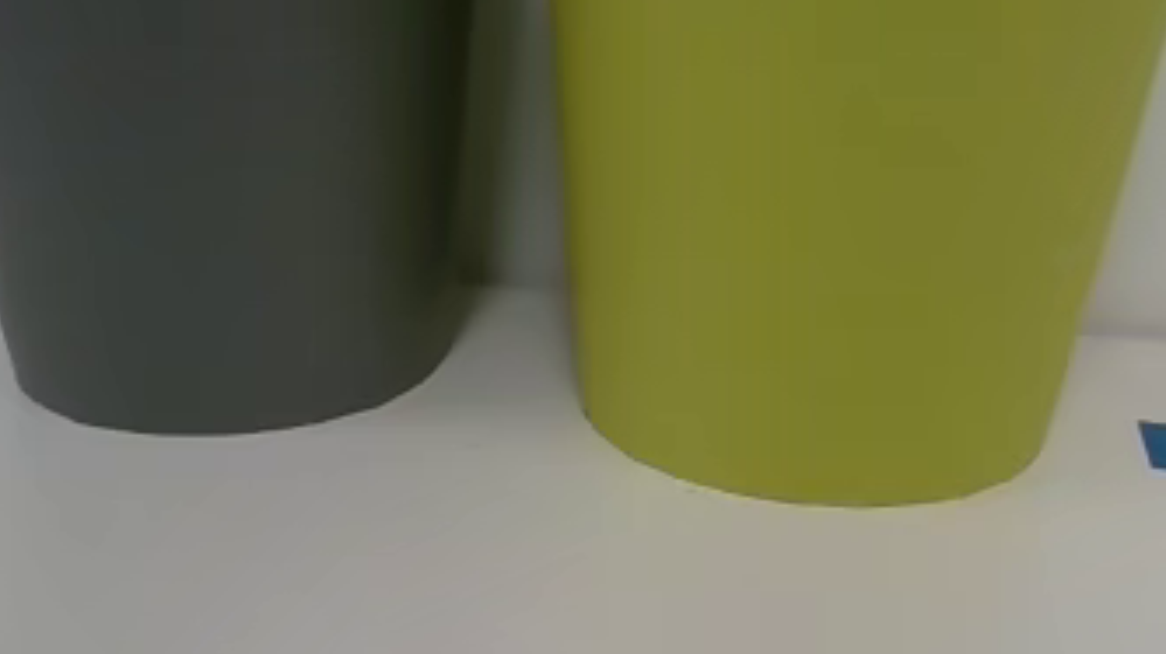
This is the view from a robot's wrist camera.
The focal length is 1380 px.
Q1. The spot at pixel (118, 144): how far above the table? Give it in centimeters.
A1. ~9.6 centimeters

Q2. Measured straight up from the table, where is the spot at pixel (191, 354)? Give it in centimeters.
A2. ~2.9 centimeters

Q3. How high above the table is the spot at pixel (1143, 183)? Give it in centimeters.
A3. ~6.0 centimeters

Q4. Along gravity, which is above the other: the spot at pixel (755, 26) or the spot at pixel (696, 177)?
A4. the spot at pixel (755, 26)

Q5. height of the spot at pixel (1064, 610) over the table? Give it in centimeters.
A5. ~0.0 centimeters

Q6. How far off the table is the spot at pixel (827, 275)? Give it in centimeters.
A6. ~7.2 centimeters

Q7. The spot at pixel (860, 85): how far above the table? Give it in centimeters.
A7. ~12.3 centimeters

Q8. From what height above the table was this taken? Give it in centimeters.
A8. ~18.9 centimeters

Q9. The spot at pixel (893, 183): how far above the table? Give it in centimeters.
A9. ~9.8 centimeters

